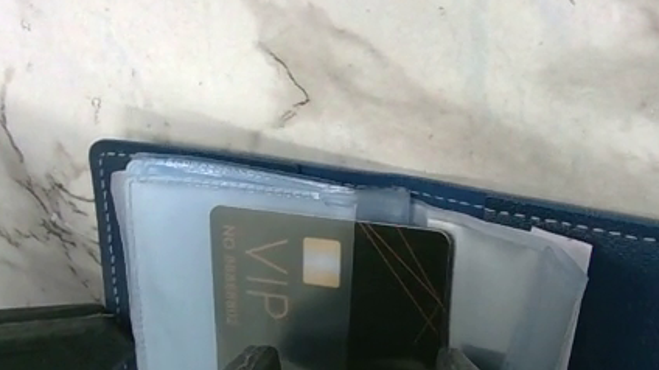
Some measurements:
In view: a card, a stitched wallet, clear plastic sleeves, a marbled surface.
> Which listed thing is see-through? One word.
Sleeves
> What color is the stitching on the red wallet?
The wallet is blue, with pale stitching.
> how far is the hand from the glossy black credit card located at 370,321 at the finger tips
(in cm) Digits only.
1.0
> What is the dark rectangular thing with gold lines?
A VIP card
